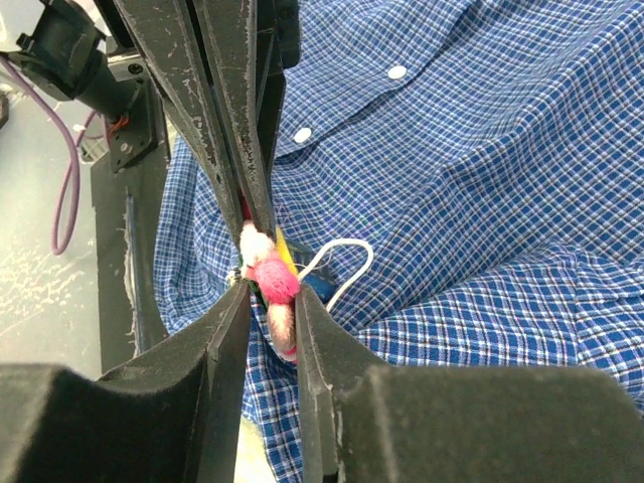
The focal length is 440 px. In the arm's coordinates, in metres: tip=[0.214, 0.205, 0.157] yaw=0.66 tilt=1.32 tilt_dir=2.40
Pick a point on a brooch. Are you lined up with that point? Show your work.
Brooch: at (272, 274)
Spot straight below the gripper: (271, 294)
Error right in the image ≈ 0.010 m
Error up in the image ≈ 0.003 m
Image right, in the arm's axes = (cos(yaw), sin(yaw)) = (cos(0.66), sin(0.66)) = (0.790, 0.613)
Image up, in the arm's axes = (-sin(yaw), cos(yaw)) = (-0.613, 0.790)
Move = error right × image right + error up × image up = 0.010 × (0.790, 0.613) + 0.003 × (-0.613, 0.790) = (0.006, 0.009) m
New position = tip + move = (0.214, 0.205) + (0.006, 0.009) = (0.220, 0.214) m
Distance to move = √(0.006² + 0.009²) = 0.011 m
Lined up (within 0.02 m)? 0.011 < 0.02, so yes
